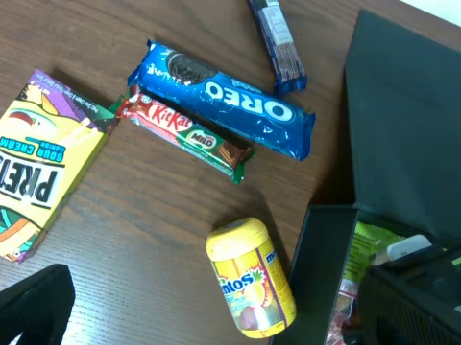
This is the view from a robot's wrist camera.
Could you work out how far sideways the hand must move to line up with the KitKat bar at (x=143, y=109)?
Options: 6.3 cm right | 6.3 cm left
6.3 cm left
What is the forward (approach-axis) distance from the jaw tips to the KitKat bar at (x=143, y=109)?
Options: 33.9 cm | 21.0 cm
21.0 cm
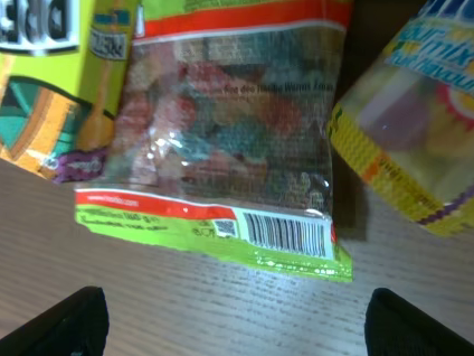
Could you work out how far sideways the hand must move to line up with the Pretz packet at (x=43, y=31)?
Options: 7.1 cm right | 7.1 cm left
7.1 cm left
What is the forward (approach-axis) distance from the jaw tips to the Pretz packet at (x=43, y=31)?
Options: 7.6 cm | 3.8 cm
7.6 cm
